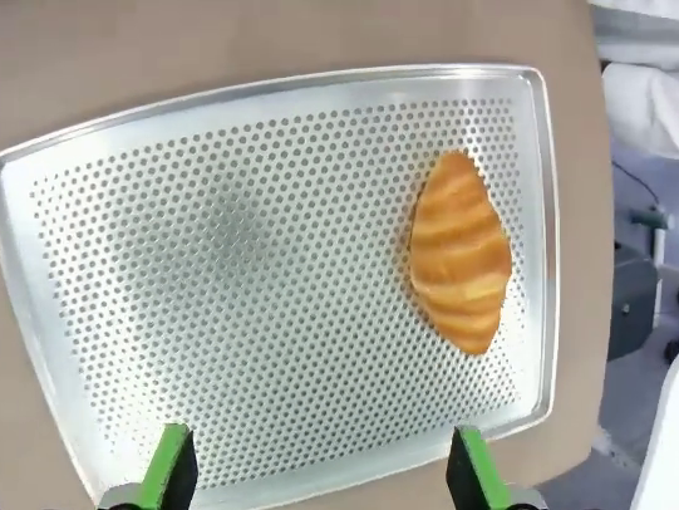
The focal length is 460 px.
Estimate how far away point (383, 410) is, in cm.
35.1
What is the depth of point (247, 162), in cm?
28.2
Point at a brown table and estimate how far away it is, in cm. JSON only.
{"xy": [171, 49], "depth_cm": 24.8}
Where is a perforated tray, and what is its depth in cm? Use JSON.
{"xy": [234, 287], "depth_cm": 29.9}
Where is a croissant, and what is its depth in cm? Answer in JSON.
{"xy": [461, 253], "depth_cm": 27.9}
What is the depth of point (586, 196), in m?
0.340
